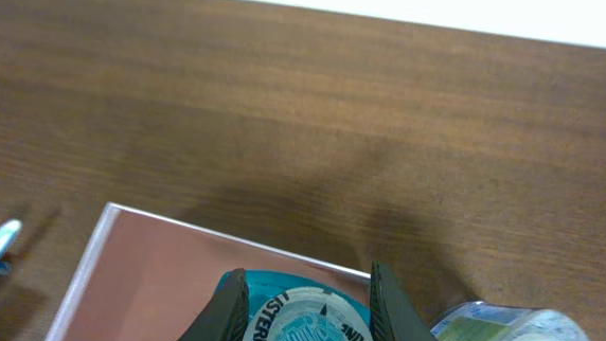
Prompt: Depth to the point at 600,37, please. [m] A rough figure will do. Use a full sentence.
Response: From where the picture was taken, the point at 600,37 is about 0.37 m away.

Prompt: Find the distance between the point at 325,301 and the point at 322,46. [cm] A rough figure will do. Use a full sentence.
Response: The segment joining the point at 325,301 and the point at 322,46 has a length of 34 cm.

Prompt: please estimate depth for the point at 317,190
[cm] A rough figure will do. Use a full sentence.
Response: In camera coordinates, the point at 317,190 has a depth of 32 cm.

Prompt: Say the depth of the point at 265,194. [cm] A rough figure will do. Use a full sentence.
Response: The point at 265,194 has a depth from the camera of 32 cm.

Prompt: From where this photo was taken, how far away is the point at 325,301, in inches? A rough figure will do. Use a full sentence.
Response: Relative to the camera, the point at 325,301 sits at a depth of 3 in.

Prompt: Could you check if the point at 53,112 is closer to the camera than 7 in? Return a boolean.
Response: false

